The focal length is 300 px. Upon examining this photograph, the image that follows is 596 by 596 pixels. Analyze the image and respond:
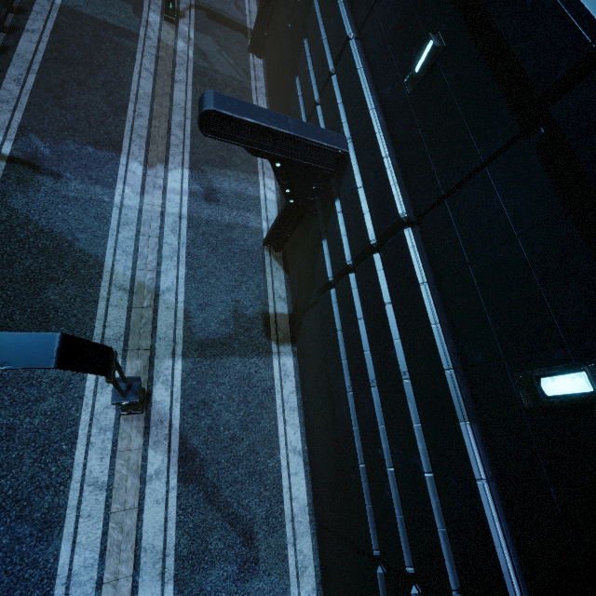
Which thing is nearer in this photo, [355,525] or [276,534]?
[355,525]

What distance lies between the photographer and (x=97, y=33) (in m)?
12.1

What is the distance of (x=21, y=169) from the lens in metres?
8.89

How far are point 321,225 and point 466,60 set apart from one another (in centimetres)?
473

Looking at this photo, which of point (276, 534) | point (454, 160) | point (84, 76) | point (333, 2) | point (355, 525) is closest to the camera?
point (454, 160)

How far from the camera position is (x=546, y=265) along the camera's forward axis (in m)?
3.71

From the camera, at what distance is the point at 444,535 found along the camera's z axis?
4570 millimetres

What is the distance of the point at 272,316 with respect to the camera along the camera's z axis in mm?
10406

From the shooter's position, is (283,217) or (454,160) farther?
(283,217)

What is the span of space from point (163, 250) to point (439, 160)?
8.26 m

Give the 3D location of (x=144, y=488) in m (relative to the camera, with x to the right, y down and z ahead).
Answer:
(-3.71, 4.61, 7.22)

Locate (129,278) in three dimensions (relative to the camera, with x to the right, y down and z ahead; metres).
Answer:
(-5.05, -0.57, 8.96)

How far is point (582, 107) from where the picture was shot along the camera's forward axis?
331 cm

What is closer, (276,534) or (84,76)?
(276,534)

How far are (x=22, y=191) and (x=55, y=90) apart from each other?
14.6 ft

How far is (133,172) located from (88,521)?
1010cm

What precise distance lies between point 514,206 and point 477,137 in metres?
1.38

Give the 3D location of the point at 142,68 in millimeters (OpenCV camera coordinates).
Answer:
(-6455, -9557, 12406)

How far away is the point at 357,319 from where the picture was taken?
6.85 metres

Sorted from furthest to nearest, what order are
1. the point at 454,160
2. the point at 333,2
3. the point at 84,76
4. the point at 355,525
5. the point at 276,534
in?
the point at 84,76
the point at 333,2
the point at 276,534
the point at 355,525
the point at 454,160

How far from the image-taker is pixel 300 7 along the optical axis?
1154 cm

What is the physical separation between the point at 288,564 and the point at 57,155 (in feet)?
45.2

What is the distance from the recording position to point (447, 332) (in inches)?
194
